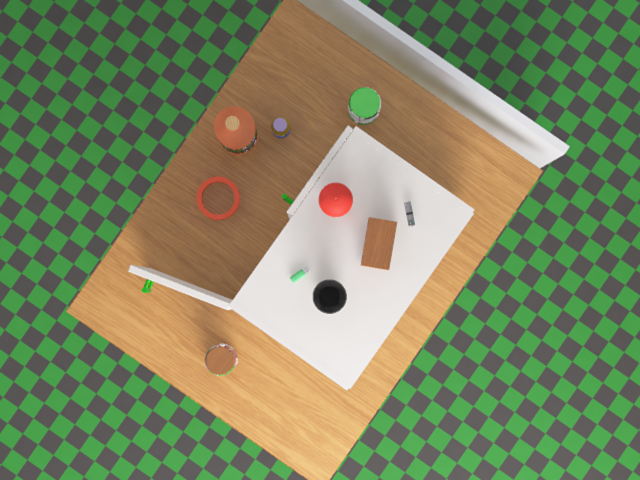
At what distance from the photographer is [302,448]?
4.064 meters

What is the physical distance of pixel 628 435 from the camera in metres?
4.977

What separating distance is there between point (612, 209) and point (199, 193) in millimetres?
1446

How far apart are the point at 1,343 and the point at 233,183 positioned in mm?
1232

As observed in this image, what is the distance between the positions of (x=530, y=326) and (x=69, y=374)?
1.302 meters

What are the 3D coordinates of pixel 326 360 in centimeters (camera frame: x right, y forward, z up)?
(1.3, 363.0, -24.7)

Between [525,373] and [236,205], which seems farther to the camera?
[525,373]

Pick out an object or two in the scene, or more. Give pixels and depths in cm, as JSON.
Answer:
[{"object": "jar", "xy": [364, 106], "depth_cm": 393.8}, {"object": "block", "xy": [379, 243], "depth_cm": 357.6}]

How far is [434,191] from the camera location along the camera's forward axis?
11.946 feet

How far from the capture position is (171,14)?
5.014 meters

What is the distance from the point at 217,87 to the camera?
197.13 inches

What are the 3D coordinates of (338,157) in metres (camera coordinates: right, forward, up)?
(0.038, 3.643, 0.169)

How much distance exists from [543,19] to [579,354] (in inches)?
37.41

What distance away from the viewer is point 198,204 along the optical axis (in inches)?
159.73

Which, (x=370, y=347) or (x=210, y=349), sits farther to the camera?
(x=210, y=349)

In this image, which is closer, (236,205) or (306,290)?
(306,290)

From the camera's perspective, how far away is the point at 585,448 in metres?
4.976

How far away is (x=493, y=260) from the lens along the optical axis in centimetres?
499.2
